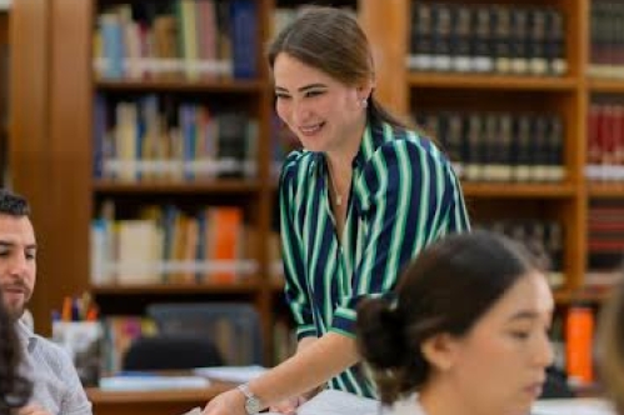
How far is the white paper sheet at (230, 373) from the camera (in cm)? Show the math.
Endpoints: (194, 372), (266, 370)
True size ≈ 23.9 cm
Apparent size = sqrt((266 - 194)^2 + (372 - 370)^2) = 72 px
Focal length ≈ 1900 px
Depth = focal length * true size / apparent size = 1900 * 23.9 / 72 = 630.7 cm
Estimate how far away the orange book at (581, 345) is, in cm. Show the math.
Endpoints: (580, 305), (578, 384)
True size ≈ 31.7 cm
Apparent size = sqrt((580 - 578)^2 + (384 - 305)^2) = 79 px
Depth = focal length * true size / apparent size = 1900 * 31.7 / 79 = 762.4 cm
